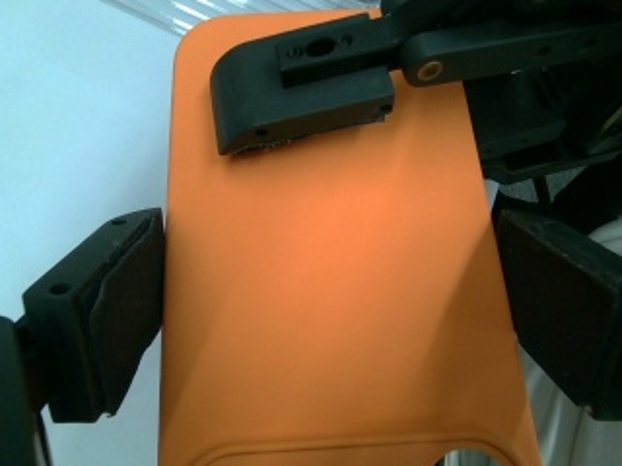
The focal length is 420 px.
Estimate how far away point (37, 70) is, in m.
0.217
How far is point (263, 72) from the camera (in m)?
0.081
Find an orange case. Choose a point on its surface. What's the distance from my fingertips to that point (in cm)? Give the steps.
Where the fingertips would meet: pixel (339, 261), depth: about 11.4 cm
Orange case: pixel (341, 364), depth: about 8.2 cm
Forward = object depth - fingertip depth = 8.2 - 11.4 = -3.2 cm
Right of the fingertips: about -0.2 cm
Down from the fingertips: about 1.8 cm
Straight-line distance = sqrt(forward^2 + right^2 + down^2) = sqrt((-3.2)^2 + (-0.2)^2 + 1.8^2) = 3.7 cm
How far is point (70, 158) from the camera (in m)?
0.206
